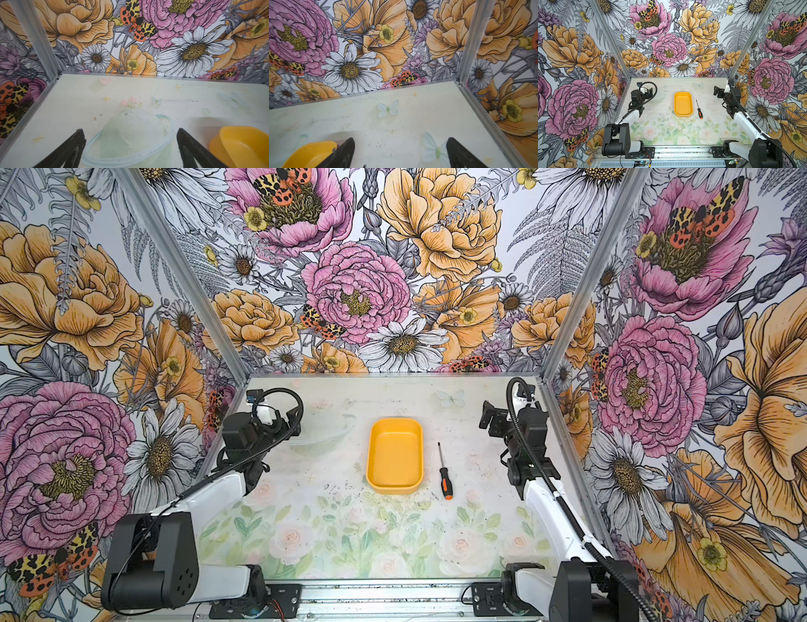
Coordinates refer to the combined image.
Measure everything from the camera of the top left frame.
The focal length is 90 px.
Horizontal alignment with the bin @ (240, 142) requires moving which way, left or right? Right
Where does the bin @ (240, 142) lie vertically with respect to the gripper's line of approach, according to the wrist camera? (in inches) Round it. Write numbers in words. Down eight inches
